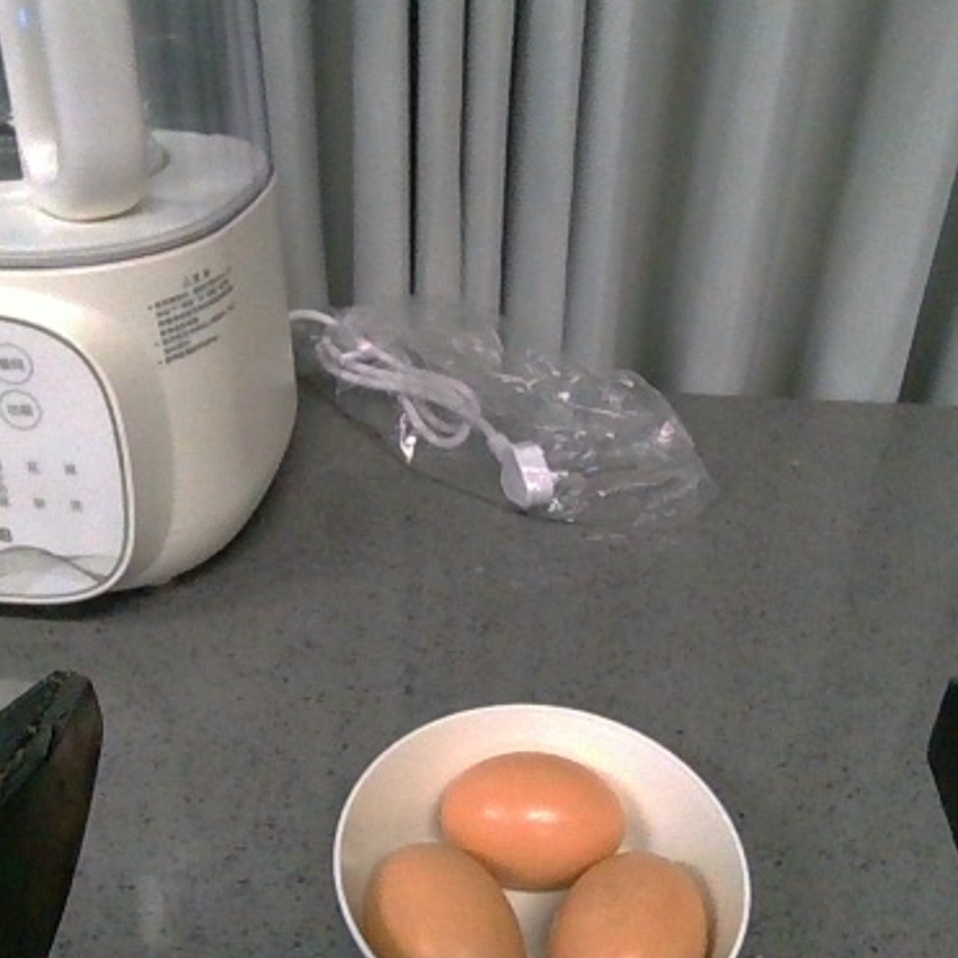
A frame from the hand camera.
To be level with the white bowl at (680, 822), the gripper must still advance 0.147 m.
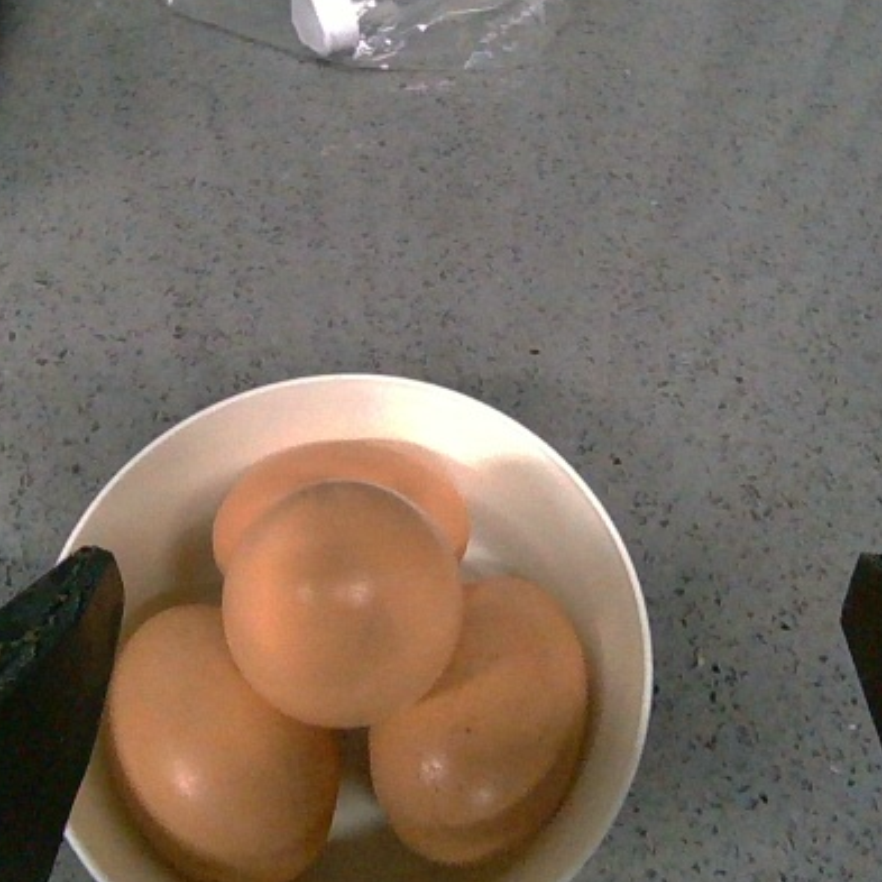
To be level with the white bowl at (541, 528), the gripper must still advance 0.078 m.
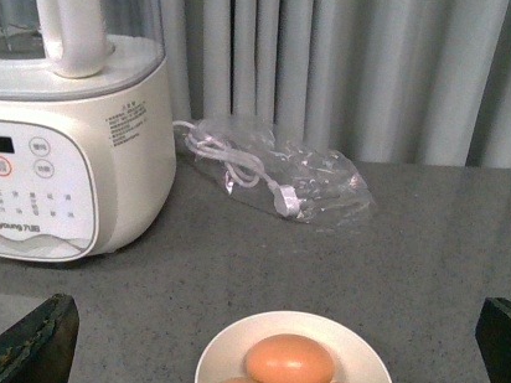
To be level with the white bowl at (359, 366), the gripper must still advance 0.148 m.
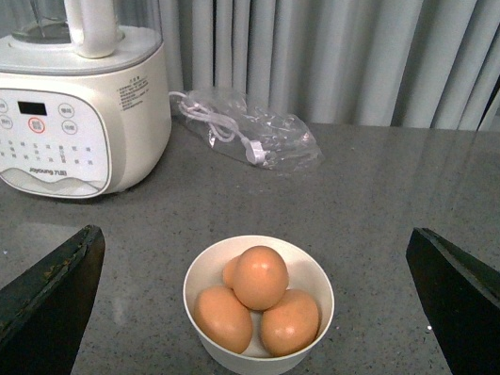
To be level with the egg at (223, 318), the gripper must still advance 0.106 m.
